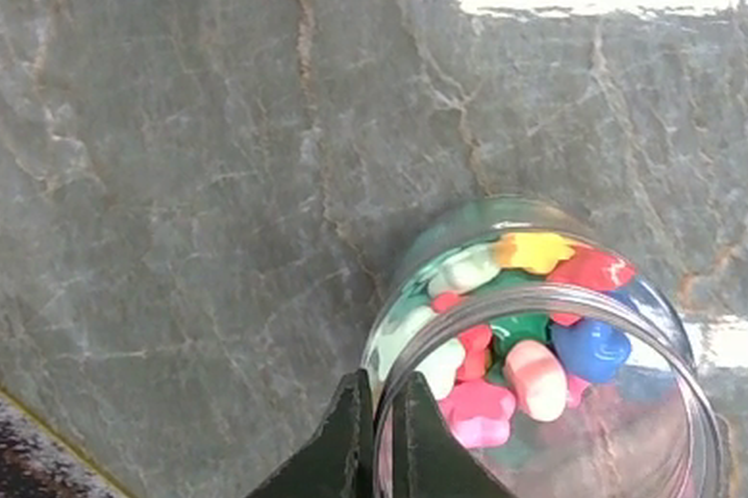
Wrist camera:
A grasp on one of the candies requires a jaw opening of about 1.3 centimetres.
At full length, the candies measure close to 2.1 centimetres.
